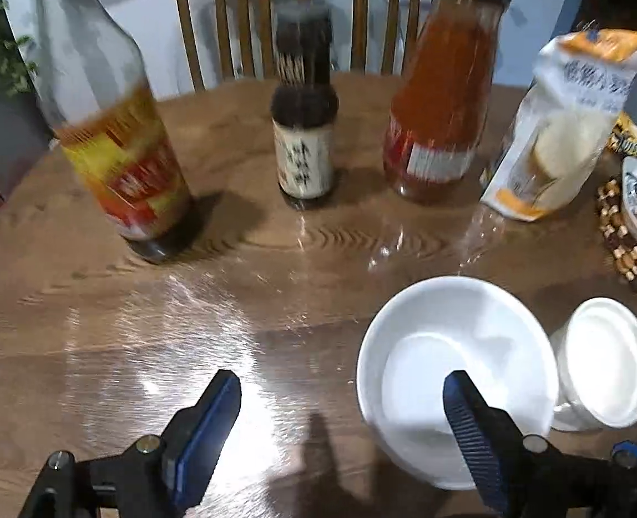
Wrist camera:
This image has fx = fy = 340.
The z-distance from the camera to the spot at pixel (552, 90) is 16.8 cm.
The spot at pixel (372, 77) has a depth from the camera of 39.8 cm.
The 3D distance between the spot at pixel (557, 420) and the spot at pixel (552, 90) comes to 21.8 cm.
